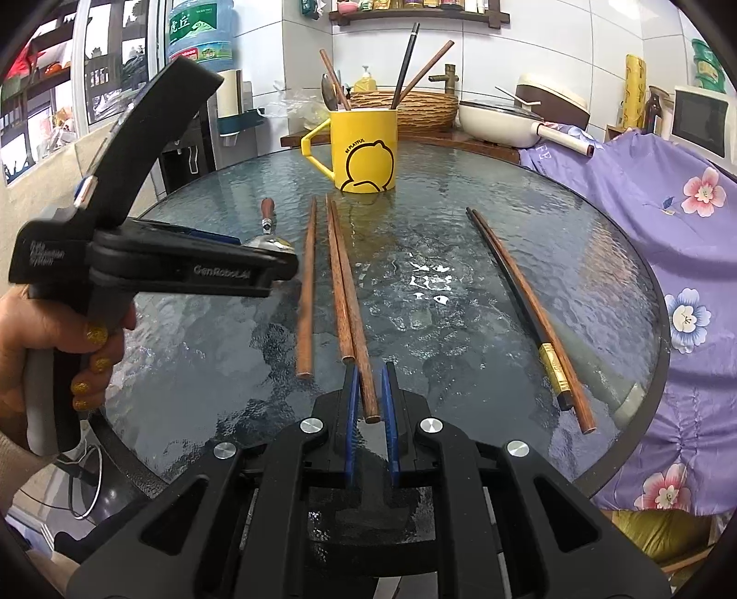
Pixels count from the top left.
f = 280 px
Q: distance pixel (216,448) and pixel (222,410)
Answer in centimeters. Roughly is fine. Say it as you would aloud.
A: Six centimetres
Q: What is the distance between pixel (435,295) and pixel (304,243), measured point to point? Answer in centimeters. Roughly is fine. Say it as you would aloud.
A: Twelve centimetres
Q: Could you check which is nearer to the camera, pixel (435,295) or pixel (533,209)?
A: Pixel (435,295)
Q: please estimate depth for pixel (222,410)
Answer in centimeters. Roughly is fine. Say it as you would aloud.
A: Twelve centimetres
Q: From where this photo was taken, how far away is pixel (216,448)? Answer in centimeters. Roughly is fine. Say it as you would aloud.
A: Six centimetres
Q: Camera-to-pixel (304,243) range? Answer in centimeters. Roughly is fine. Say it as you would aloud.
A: Twenty-four centimetres
